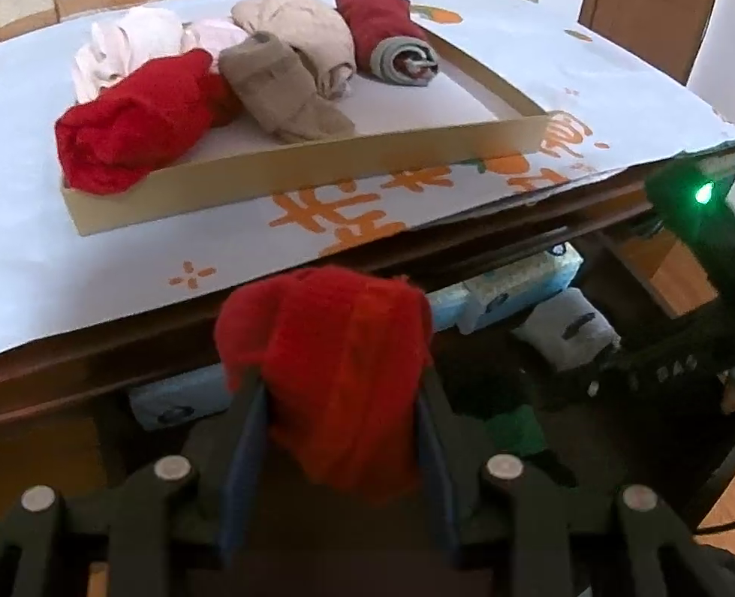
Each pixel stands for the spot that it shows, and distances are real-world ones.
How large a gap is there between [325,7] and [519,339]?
13.32 inches

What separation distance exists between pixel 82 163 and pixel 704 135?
1.898 feet

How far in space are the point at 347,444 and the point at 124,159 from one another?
0.151 metres

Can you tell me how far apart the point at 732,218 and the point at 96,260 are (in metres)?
0.299

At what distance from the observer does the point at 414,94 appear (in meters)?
0.337

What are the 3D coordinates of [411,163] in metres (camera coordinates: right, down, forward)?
(0.026, -0.080, 0.264)

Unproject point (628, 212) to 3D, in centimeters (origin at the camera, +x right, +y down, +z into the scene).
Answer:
(23.6, -7.2, 36.0)

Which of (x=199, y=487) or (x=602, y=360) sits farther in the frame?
(x=602, y=360)

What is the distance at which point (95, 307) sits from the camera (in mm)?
175

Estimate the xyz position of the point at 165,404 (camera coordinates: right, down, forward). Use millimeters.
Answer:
(-130, 71, 274)

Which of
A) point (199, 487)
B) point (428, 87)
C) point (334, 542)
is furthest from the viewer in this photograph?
point (428, 87)

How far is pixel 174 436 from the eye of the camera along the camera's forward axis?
299 mm

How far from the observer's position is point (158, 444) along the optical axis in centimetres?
28.7

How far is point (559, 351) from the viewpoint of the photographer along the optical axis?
362 millimetres

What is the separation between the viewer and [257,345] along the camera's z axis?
0.374 feet

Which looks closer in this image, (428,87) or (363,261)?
(363,261)

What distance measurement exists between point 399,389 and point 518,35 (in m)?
0.583

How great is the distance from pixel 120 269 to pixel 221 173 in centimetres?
6.9

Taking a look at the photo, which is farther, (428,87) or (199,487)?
(428,87)

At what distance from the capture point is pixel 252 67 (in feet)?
0.800

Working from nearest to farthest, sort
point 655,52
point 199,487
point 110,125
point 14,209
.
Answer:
point 199,487
point 110,125
point 14,209
point 655,52

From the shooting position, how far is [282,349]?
0.355 ft

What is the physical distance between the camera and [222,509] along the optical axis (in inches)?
2.76
